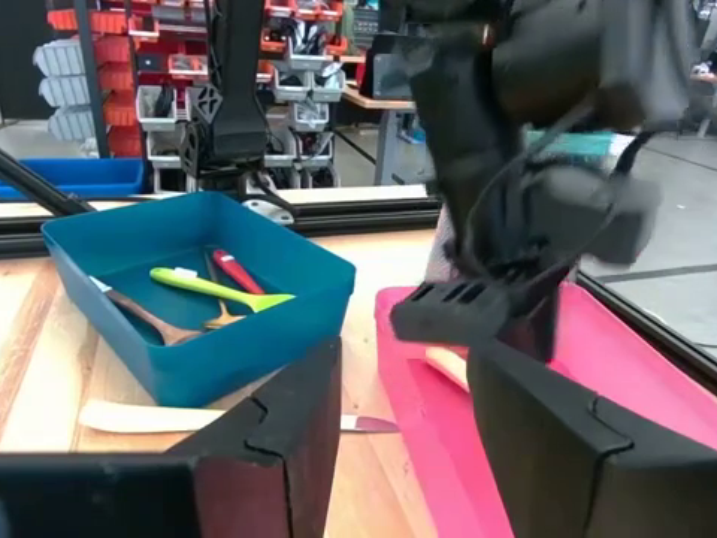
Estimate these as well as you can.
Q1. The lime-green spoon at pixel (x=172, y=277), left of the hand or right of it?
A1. left

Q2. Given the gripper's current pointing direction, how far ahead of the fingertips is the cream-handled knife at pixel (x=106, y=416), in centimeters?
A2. 17.8 centimeters

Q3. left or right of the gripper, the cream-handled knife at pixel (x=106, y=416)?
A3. left

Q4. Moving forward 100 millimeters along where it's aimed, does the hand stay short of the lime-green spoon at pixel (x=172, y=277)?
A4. yep

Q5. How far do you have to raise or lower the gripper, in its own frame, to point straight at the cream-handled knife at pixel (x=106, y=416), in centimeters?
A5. down by 15.7 centimeters

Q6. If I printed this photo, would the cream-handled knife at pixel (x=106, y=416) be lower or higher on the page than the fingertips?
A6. lower

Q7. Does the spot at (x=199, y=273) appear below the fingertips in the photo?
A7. nope

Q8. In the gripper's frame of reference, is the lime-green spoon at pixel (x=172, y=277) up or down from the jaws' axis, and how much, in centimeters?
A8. down by 11.9 centimeters

